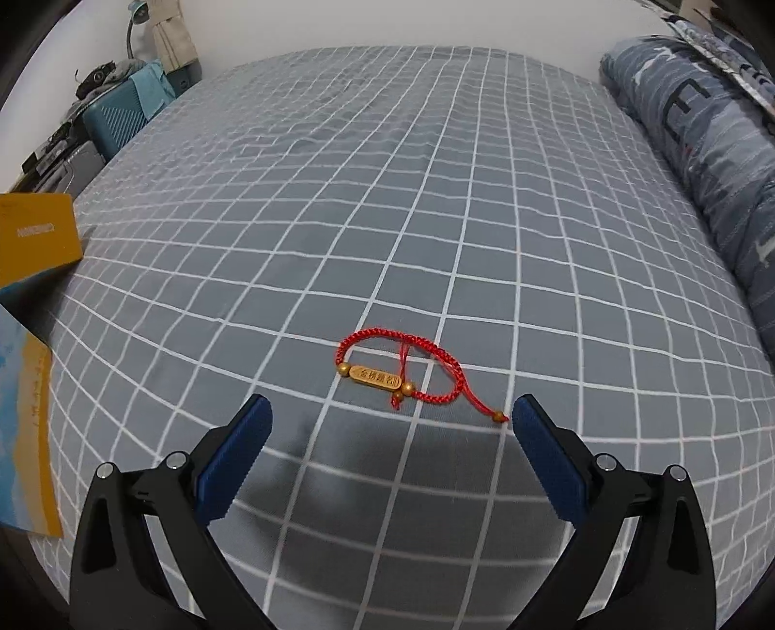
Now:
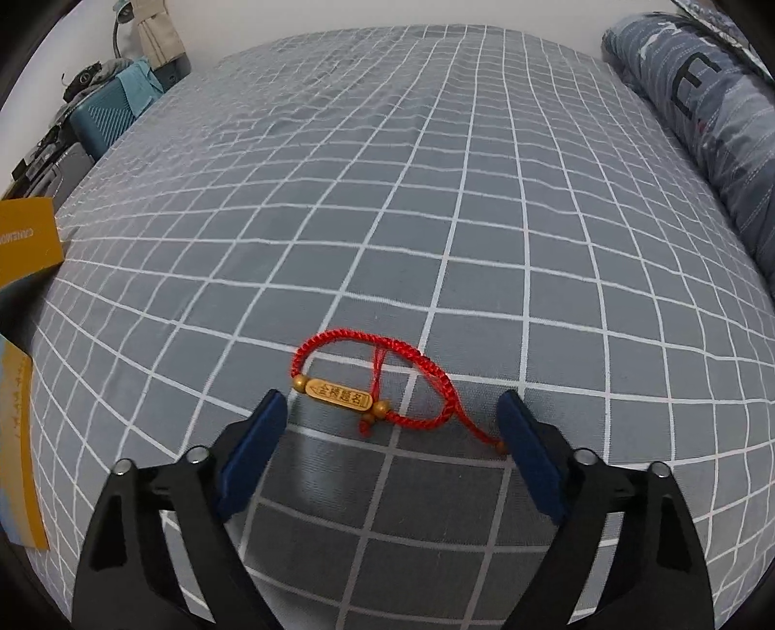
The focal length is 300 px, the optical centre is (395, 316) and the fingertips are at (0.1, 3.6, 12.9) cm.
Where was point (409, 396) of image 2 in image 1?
[428, 378]
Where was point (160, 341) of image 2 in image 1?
[206, 336]
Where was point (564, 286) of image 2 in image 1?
[548, 299]
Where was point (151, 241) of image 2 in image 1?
[184, 246]
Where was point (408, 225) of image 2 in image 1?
[423, 246]
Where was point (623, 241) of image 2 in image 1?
[601, 261]
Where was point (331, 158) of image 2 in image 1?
[353, 181]
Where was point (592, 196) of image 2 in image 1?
[577, 222]
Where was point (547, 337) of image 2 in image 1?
[532, 338]
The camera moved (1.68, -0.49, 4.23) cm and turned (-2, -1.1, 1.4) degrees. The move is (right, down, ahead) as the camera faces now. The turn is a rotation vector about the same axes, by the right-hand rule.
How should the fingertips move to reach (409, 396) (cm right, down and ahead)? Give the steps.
In image 1: (428, 378)
Lens distortion: small
With the camera's turn undone = (428, 378) rotated by (2, 1.1, -1.4) degrees = (435, 366)
Parallax in y = 366 - 396 = -30 px
Pixels from centre = 366 - 316 = 50 px
Depth = (focal length · move down - pixels from centre · move ahead) / parallax = (300 · (-0.49) - 50 · 4.23) / (-30) = (-147 - 211.5) / (-30) = -358.5 / (-30) = 11.9 cm
Right of the camera = (x - centre x) · depth / focal length = (409 - 395) · 11.9 / 300 = 0.6 cm
Down from the camera = (y - centre y) · depth / focal length = (396 - 316) · 11.9 / 300 = 3.2 cm
Offset = (right, down, depth) - fingertips = (0.6, 3.2, 11.9) - (0.1, 3.6, 12.9) = (0.5, -0.4, -1.0) cm
Would closing now pinch that exact spot? yes
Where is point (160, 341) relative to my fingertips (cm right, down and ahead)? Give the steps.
In image 1: (206, 336)
Lens distortion: too large to triangulate
Estimated depth ≈ 14.9 cm
Right of the camera ≈ -15.3 cm
Down from the camera ≈ 1.6 cm
Offset = (right, down, depth) - fingertips = (-15.3, 1.6, 14.9) - (0.1, 3.6, 12.9) = (-15.4, -2.0, 2.0) cm
Would closing now pinch that exact spot? no
